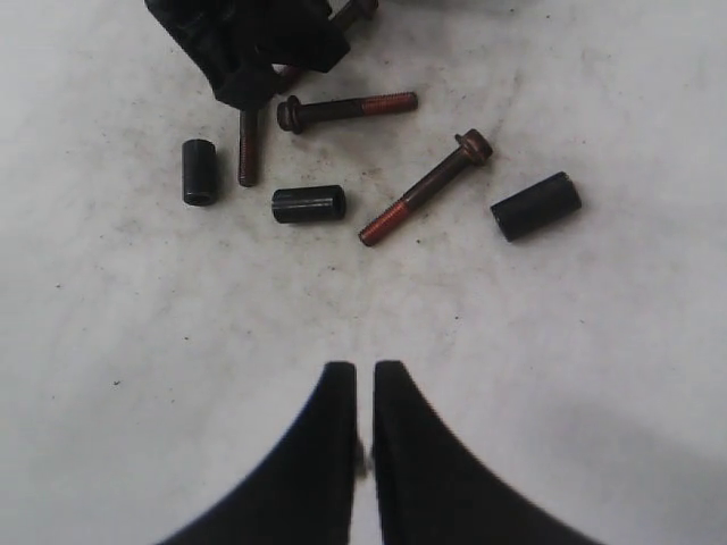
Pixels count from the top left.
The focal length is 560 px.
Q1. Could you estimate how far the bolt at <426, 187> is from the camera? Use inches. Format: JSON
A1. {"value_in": 10.4}

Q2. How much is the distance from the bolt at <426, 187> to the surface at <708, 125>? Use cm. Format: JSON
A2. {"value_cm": 12.1}

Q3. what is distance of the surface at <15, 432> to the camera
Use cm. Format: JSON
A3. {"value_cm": 32.2}

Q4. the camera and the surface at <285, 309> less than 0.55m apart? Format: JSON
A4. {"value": true}

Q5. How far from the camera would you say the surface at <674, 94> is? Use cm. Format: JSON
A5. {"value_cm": 24.5}

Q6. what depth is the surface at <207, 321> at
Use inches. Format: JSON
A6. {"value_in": 11.7}

